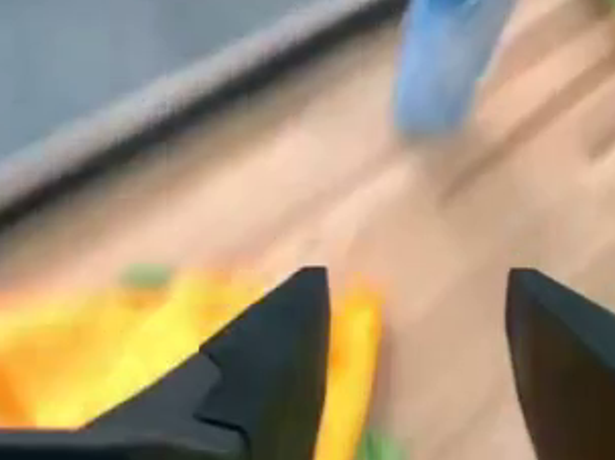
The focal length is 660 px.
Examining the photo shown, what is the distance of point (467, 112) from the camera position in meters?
0.449

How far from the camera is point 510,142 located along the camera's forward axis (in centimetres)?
45.5

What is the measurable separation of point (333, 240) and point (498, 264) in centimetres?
10.6

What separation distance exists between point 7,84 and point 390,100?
130.0 centimetres

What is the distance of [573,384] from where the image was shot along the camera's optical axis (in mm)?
78

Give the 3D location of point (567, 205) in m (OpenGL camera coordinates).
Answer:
(0.177, 0.016, -0.433)

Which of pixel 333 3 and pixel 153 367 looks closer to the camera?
pixel 153 367

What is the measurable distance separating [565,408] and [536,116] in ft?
1.384

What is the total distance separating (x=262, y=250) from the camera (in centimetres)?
41.0

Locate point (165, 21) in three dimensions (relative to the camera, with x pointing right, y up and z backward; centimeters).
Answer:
(-34.5, 51.3, -161.4)

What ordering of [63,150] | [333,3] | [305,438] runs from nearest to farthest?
[305,438] → [63,150] → [333,3]

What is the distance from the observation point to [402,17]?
1.650ft

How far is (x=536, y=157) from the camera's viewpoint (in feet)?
1.476

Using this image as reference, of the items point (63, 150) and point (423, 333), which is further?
point (63, 150)

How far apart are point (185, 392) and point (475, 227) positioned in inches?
14.83

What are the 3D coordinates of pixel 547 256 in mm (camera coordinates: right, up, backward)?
(155, -17, -416)

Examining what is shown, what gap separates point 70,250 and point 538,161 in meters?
0.312

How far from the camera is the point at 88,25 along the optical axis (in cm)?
160.2

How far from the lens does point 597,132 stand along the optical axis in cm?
46.2

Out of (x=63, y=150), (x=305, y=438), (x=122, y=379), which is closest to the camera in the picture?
(x=305, y=438)

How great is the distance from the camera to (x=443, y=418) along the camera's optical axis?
369mm

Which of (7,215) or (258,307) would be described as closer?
(258,307)

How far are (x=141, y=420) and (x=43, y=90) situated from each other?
158.9 cm
